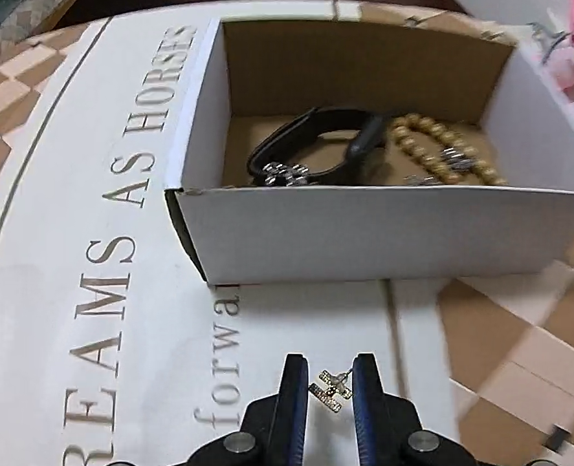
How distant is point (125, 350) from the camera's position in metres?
0.163

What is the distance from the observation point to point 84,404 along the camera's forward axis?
14.9 cm

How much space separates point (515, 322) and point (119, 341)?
0.625ft

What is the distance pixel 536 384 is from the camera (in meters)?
0.152

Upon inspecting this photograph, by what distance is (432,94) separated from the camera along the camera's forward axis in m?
0.226

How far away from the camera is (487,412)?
147mm

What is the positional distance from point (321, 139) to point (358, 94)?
37 millimetres

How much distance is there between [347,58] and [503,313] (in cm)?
16.1

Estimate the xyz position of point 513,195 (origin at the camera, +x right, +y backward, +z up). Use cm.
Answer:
(8.1, -12.6, 1.5)

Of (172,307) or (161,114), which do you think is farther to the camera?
(161,114)

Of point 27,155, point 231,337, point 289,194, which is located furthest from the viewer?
point 27,155

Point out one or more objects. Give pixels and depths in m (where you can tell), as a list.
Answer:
- small gold earring (327, 395)
- open white cardboard box (389, 231): 0.145 m
- black band (325, 143)
- white lettered band (92, 237)

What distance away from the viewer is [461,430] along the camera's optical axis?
14.3 centimetres

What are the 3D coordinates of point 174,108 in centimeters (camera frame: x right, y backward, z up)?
(-7.6, -25.1, 8.4)

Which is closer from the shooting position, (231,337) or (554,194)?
(554,194)

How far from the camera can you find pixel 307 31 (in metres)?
0.193

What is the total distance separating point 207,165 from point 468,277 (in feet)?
0.450

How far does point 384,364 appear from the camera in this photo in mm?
161
